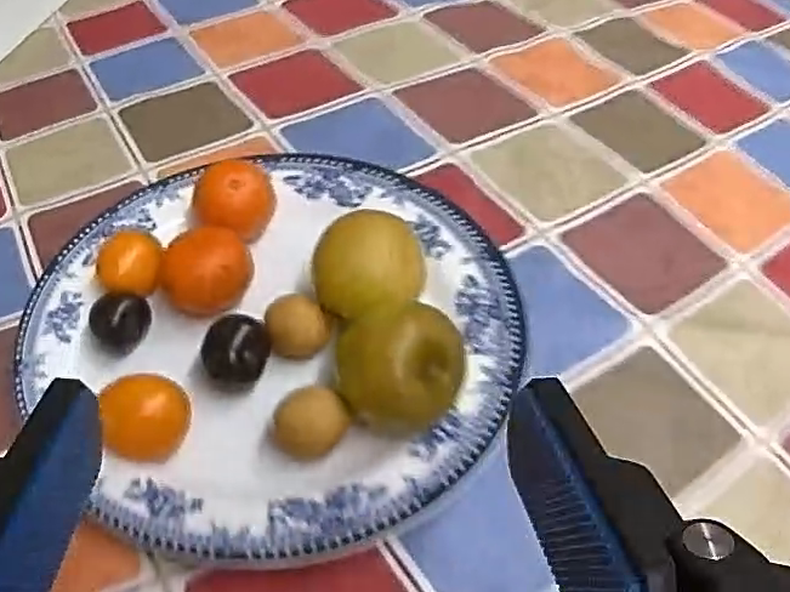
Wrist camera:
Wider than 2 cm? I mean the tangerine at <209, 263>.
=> yes
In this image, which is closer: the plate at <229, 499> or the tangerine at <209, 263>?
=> the plate
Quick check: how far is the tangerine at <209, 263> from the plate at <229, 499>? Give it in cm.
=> 10.0 cm
